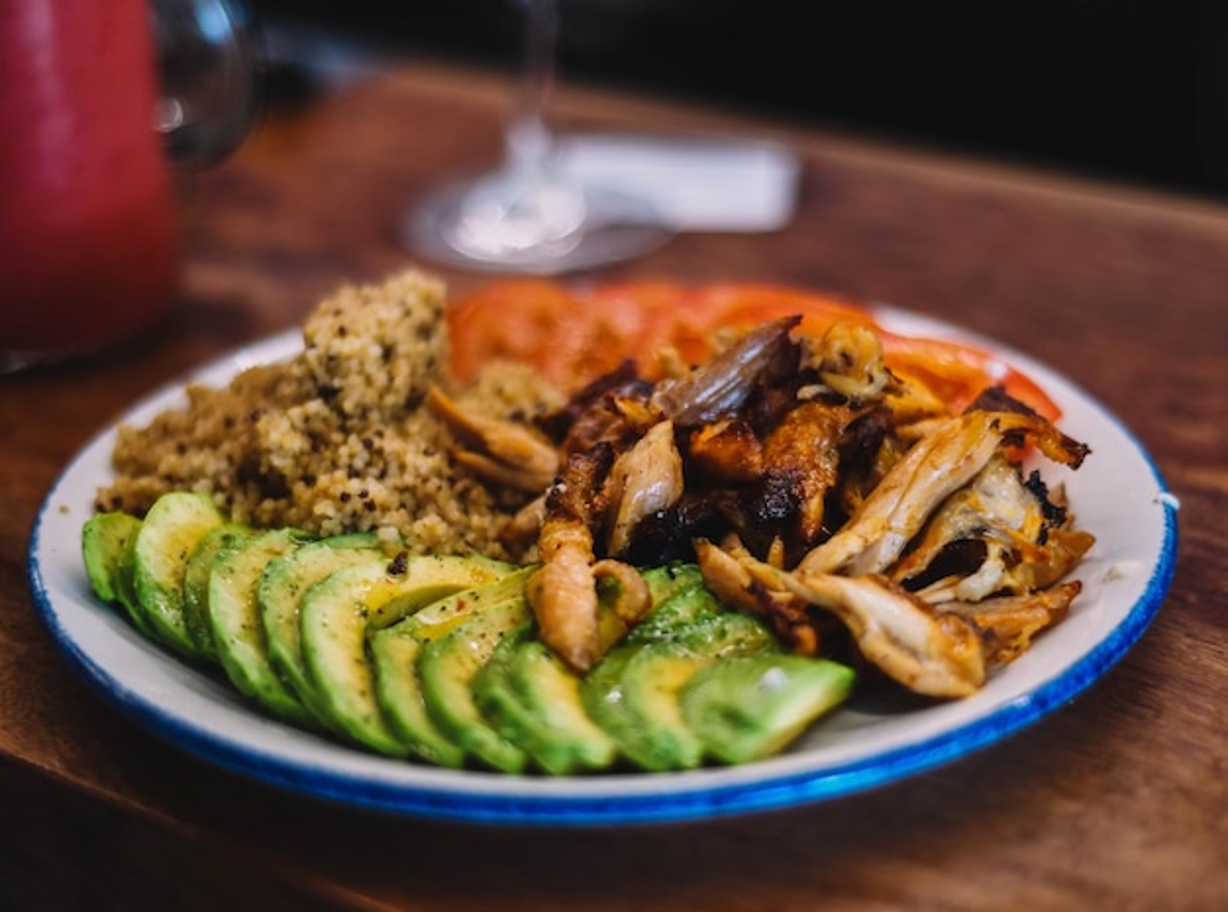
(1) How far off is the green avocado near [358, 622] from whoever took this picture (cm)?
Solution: 46.3
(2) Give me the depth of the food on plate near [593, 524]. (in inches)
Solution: 19.8
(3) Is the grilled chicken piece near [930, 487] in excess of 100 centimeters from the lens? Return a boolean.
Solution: false
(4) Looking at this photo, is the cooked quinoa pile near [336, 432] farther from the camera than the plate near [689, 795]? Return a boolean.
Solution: true
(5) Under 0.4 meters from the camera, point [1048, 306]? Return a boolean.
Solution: false
